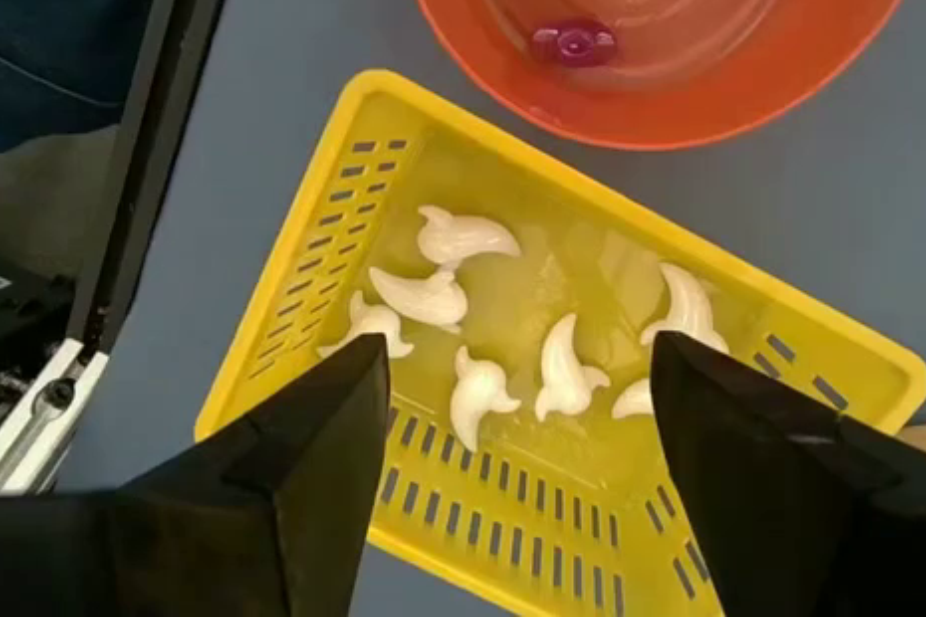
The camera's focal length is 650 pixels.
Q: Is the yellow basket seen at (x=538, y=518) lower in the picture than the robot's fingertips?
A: Yes.
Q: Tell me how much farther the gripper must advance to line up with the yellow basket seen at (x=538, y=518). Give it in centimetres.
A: 6.7 cm.
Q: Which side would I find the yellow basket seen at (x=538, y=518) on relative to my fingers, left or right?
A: Right.
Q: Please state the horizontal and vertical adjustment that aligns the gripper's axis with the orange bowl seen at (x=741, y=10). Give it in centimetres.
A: 6.7 cm to the right, 5.7 cm up.
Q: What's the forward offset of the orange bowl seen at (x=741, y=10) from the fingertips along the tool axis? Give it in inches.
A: 3.9 in.
